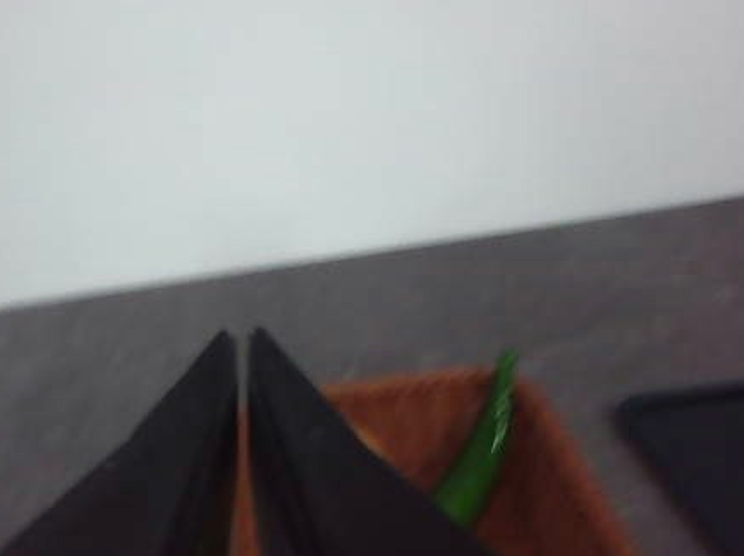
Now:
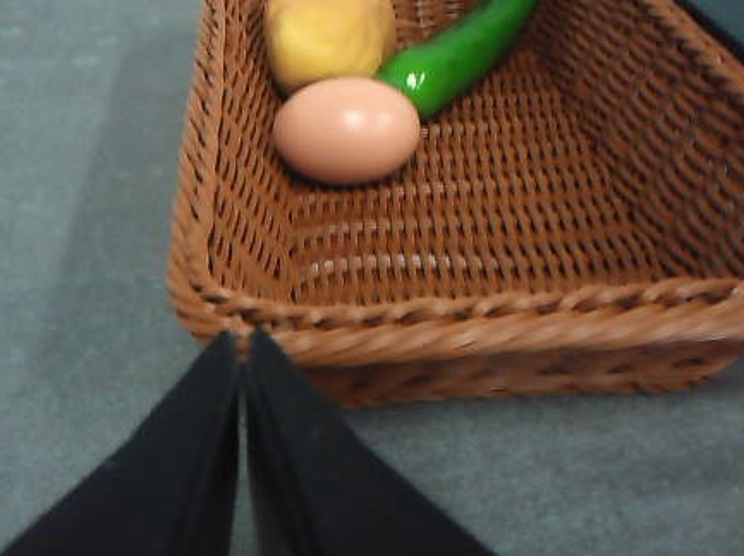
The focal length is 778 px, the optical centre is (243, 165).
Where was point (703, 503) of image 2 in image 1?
out of view
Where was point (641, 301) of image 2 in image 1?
out of view
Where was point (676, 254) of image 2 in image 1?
out of view
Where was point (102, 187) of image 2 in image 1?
out of view
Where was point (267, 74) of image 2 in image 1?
hidden
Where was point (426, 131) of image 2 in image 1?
out of view
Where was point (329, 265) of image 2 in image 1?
out of view
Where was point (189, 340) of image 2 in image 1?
out of view
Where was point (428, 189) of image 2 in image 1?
out of view
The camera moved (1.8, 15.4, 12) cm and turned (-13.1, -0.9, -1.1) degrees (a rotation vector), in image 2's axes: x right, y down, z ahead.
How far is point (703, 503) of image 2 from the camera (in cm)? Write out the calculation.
Match in image 1: out of view, so can't triangulate
Depth by eye ~ 21.1 cm
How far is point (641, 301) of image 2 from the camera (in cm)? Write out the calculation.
Match in image 1: out of view, so can't triangulate
Depth by eye ~ 19.1 cm
